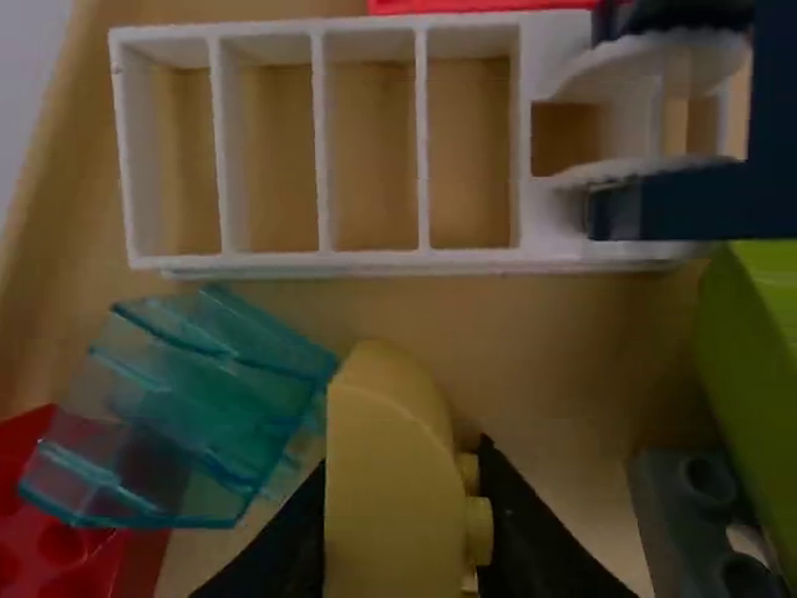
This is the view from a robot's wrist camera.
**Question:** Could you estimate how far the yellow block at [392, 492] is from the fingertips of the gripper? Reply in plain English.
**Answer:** From the fingertips, the distance to the yellow block at [392, 492] comes to 27 millimetres.

